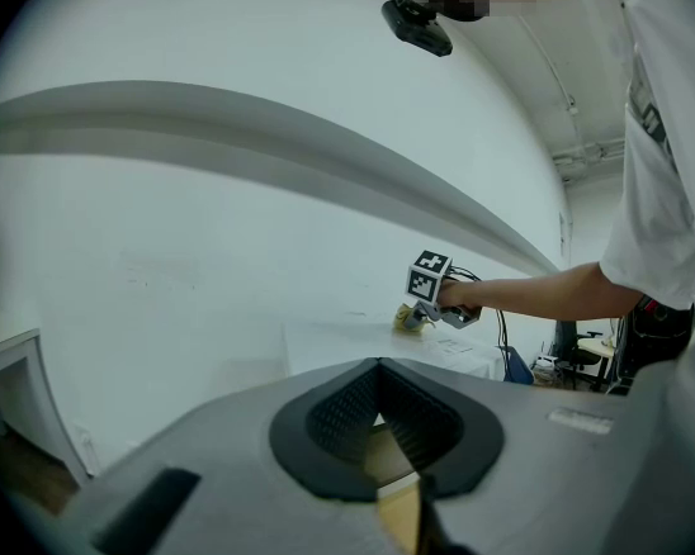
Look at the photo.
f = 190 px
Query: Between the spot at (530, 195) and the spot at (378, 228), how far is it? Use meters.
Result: roughly 1.422 meters
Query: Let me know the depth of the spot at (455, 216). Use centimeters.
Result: 88.4 centimeters or so.
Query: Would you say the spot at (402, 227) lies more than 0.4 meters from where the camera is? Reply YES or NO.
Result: YES
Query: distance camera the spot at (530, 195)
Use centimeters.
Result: Approximately 102.2 centimeters.
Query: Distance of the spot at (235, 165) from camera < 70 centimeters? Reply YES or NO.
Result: YES
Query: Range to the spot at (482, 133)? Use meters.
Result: I'd estimate 0.745 meters.
